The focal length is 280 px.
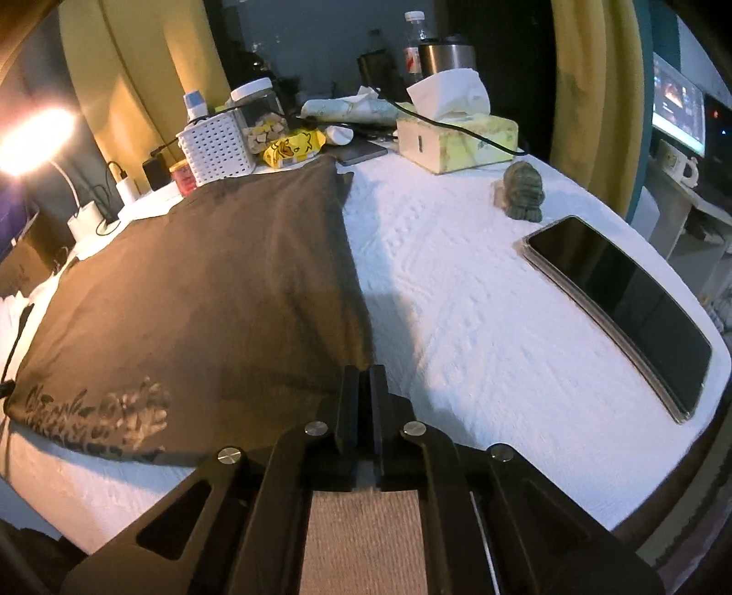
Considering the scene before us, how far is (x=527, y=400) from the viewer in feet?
0.346

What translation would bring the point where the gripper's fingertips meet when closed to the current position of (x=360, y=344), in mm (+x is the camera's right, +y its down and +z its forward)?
(-2, -14, 8)

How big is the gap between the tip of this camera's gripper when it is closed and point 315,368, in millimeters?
24

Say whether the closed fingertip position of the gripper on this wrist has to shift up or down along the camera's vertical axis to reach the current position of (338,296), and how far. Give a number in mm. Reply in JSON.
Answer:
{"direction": "up", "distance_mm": 37}

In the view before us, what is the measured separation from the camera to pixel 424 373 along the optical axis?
4.99 inches

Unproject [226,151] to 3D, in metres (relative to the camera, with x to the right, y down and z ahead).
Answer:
(-0.203, -0.220, 0.346)

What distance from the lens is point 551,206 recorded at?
20.2 cm

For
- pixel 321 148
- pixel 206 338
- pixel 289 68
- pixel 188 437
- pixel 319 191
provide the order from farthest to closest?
1. pixel 289 68
2. pixel 321 148
3. pixel 319 191
4. pixel 206 338
5. pixel 188 437

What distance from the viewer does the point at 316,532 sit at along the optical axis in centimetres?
8.3

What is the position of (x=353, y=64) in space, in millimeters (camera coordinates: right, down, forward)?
(-24, -621, 560)

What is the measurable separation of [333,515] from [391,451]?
0.053m

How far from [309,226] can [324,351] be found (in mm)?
110

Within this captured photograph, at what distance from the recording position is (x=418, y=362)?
0.132 metres

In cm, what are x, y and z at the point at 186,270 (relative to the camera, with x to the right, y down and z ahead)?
(-15.9, -2.5, 21.8)

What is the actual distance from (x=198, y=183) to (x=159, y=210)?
11.0 cm

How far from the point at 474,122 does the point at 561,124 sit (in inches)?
11.60

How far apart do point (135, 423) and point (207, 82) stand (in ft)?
1.581

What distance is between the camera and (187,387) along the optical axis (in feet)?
0.445

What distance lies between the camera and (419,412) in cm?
11.4

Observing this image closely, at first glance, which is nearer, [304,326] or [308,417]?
[308,417]

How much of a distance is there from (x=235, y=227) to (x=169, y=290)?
3.47 inches

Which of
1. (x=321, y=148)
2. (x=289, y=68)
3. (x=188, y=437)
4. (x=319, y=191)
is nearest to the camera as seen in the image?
(x=188, y=437)

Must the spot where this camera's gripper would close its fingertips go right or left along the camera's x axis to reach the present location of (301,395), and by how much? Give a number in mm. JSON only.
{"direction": "left", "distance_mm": 29}

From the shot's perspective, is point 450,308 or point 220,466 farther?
point 450,308

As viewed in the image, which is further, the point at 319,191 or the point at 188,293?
the point at 319,191

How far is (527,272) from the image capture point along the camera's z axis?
156mm

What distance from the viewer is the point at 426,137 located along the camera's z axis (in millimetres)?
249
